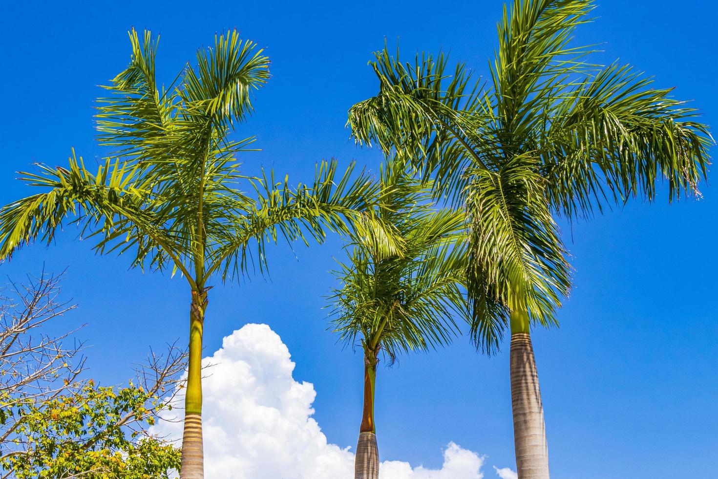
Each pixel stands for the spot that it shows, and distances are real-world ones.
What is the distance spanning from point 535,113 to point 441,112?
3.59 feet

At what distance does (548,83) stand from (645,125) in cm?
123

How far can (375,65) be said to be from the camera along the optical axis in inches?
298

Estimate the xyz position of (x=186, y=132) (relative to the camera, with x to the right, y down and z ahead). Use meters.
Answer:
(-2.02, -1.26, 7.36)

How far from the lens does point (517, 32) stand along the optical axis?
292 inches

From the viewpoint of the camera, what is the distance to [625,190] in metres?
6.99

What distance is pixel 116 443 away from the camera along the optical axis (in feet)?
38.8

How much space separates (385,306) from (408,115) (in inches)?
148

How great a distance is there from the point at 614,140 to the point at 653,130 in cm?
41

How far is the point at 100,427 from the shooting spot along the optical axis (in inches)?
465

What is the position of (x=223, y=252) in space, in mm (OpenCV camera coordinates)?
(-1714, 164, 7953)

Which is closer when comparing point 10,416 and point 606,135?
point 606,135

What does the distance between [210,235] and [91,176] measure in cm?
167

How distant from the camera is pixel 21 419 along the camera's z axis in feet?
35.5

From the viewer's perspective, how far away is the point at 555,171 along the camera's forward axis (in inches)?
288

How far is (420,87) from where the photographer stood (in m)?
7.59

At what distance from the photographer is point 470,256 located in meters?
7.08

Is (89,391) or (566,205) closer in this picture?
(566,205)

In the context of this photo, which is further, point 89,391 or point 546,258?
point 89,391

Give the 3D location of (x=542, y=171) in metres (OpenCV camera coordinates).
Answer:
(2.17, -0.80, 7.43)

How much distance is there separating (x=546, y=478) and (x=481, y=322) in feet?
7.17
